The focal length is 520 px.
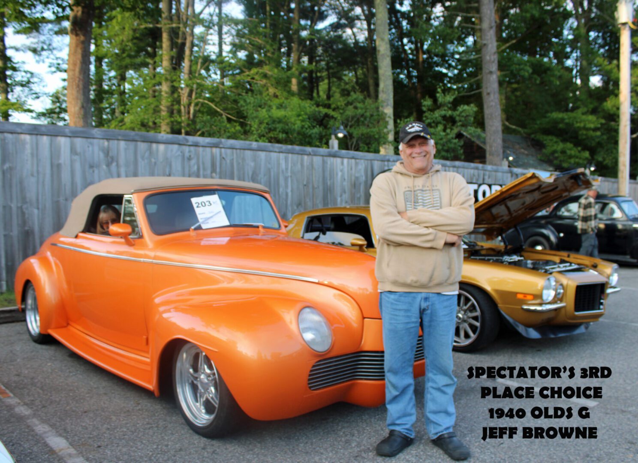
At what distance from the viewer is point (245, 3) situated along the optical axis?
87.1 feet

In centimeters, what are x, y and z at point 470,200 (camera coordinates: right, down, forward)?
(90, -18, 307)

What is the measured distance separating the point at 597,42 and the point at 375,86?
1667 centimetres

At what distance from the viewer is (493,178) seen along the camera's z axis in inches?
568

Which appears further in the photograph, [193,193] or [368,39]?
[368,39]

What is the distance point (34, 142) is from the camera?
22.0 feet

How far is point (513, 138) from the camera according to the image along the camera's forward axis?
33500mm

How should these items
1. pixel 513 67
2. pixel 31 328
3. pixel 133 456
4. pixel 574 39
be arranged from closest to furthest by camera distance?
pixel 133 456 < pixel 31 328 < pixel 513 67 < pixel 574 39

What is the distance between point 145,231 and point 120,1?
34.8 ft

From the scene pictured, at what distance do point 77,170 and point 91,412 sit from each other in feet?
14.4

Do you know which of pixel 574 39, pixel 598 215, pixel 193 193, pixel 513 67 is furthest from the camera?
pixel 574 39

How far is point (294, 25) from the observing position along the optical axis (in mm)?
27422

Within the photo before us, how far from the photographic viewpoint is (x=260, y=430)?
10.9ft

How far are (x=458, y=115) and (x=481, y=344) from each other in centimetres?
1593

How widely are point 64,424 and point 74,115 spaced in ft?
32.0

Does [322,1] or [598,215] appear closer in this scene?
[598,215]

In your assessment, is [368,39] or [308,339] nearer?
[308,339]

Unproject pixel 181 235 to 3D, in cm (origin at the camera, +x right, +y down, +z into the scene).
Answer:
(-111, 3, 420)

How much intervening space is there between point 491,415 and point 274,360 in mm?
1735

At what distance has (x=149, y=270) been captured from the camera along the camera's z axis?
3932mm

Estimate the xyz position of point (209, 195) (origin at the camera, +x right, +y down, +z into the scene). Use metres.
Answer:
(-0.95, -0.31, 4.52)

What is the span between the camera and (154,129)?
19.3m

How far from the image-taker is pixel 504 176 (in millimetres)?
14836
